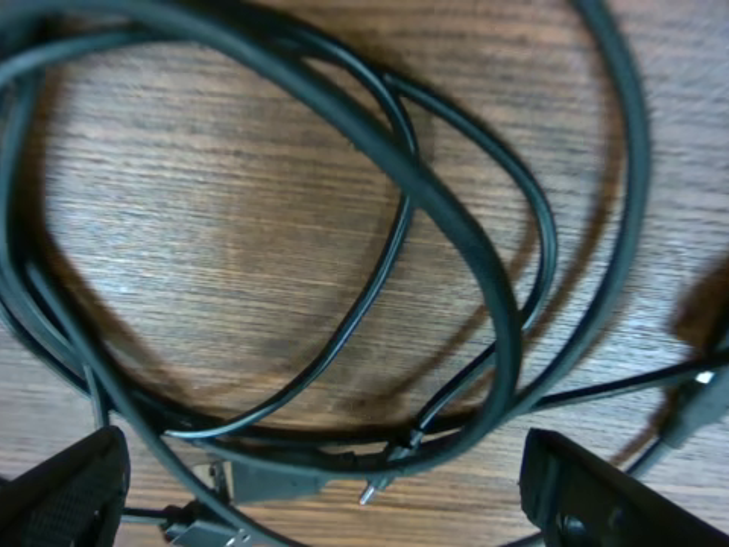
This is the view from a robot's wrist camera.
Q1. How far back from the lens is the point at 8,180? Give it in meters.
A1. around 0.095 meters

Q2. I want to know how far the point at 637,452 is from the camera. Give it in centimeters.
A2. around 14.7 centimeters

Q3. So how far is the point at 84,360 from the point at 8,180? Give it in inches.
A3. around 1.9 inches

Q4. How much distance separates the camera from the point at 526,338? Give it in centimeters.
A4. around 12.3 centimeters

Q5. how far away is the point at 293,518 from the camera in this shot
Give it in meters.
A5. around 0.170 meters

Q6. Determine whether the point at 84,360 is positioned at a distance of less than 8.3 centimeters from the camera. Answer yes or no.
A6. no

